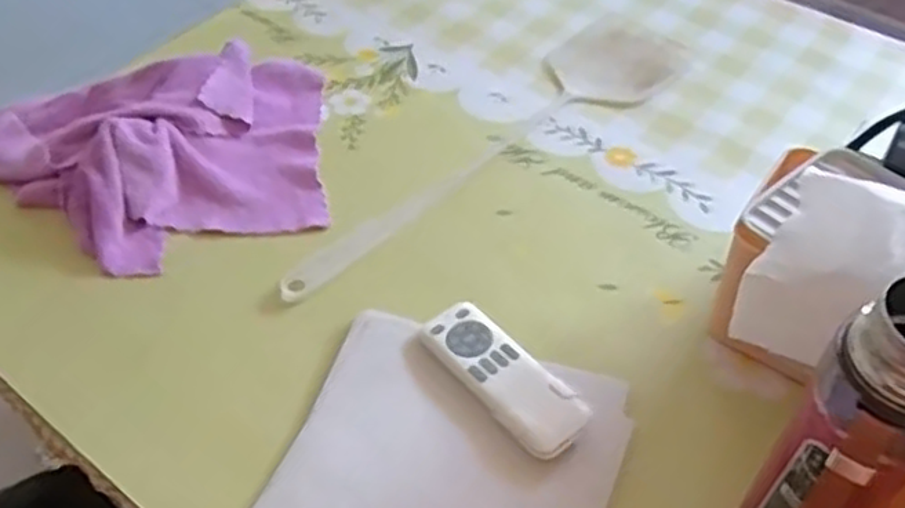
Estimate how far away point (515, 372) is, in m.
0.549
